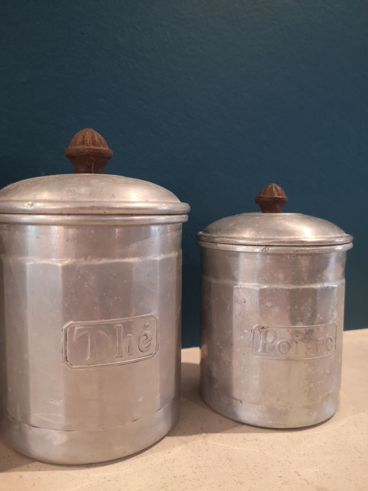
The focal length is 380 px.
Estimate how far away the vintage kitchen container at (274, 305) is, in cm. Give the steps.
Opposite edges: (277, 184), (256, 426)
Actual span ~ 14.4 cm
Span in the image = sqrt((277 - 256)**2 + (426 - 184)**2) = 243 px
Depth = focal length * actual span / span in the image = 380 * 14.4 / 243 = 22.5 cm
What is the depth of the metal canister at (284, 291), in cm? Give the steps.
Opposite edges: (273, 183), (273, 428)
Actual span ~ 14.5 cm
Span in the image = 428 - 183 = 245 px
Depth = focal length * actual span / span in the image = 380 * 14.5 / 245 = 22.5 cm
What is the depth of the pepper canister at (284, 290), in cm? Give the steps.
Opposite edges: (273, 184), (273, 427)
Actual span ~ 14.4 cm
Span in the image = 427 - 184 = 243 px
Depth = focal length * actual span / span in the image = 380 * 14.4 / 243 = 22.5 cm
